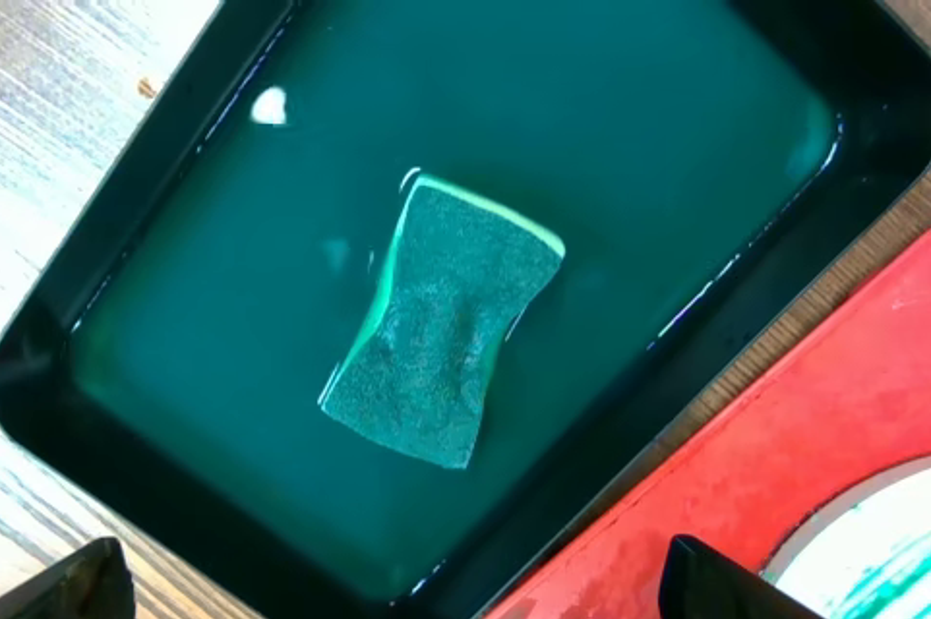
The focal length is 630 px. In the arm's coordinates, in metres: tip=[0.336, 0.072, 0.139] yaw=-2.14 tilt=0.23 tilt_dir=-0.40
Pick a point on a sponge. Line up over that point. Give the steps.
Sponge: at (442, 324)
Spot straight below the gripper: (408, 363)
Offset right in the image ≈ 0.011 m
Offset up in the image ≈ 0.014 m
Image right, in the arm's axes = (cos(yaw), sin(yaw)) = (cos(-2.14), sin(-2.14)) = (-0.539, -0.842)
Image up, in the arm's axes = (-sin(yaw), cos(yaw)) = (0.842, -0.539)
Move = offset right · image right + offset up · image up = 0.011 · (-0.539, -0.842) + 0.014 · (0.842, -0.539) = (0.006, -0.017) m
Target = tip + move = (0.336, 0.072) + (0.006, -0.017) = (0.342, 0.055) m
Distance to move = √(0.006² + (-0.017)²) = 0.018 m
Already lined up (within 0.02 m)? 0.018 < 0.02, so yes
